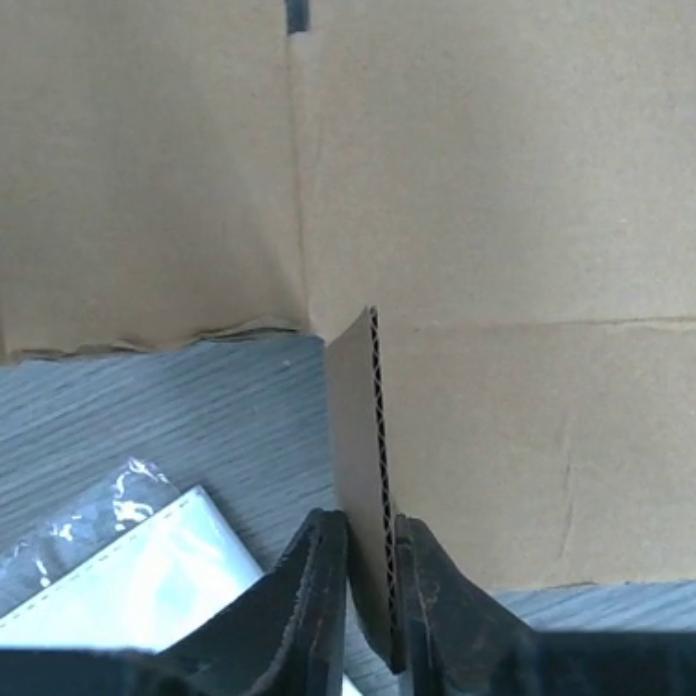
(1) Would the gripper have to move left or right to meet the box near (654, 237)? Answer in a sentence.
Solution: Relative to the gripper, the box is on the right.
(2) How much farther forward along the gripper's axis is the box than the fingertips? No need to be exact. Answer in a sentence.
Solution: Only counting the approach direction, the box is forward of the fingertip plane by 2in.
